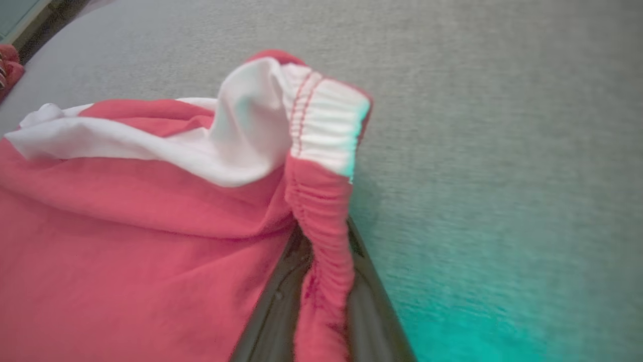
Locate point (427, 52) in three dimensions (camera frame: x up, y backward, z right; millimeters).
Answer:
(72, -117, 51)

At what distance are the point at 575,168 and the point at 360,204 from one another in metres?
0.076

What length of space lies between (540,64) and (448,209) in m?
0.077

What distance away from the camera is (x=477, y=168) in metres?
0.092

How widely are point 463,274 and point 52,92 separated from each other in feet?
1.237

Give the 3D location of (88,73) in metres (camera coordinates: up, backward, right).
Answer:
(0.120, -0.222, -0.219)

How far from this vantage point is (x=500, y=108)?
0.097 metres

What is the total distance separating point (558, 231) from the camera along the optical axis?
7.9 cm

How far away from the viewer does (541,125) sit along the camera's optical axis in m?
0.091

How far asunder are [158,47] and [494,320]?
275mm

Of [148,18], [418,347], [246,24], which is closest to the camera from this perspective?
[418,347]

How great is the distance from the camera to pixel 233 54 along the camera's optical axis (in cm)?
16.0

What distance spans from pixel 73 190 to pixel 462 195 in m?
0.173

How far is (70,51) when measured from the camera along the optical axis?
27.5 cm

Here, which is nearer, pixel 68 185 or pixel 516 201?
pixel 516 201

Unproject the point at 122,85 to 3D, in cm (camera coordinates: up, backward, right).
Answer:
(9.1, -18.9, -15.6)

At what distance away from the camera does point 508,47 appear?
0.106 metres

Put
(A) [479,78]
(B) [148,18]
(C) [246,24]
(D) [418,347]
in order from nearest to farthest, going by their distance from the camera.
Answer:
(D) [418,347]
(A) [479,78]
(C) [246,24]
(B) [148,18]

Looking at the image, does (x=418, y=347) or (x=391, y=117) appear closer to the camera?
(x=418, y=347)

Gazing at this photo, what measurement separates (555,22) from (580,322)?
0.126 meters

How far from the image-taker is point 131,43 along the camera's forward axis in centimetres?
21.9

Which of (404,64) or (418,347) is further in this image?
(404,64)

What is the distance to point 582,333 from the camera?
6.9 centimetres
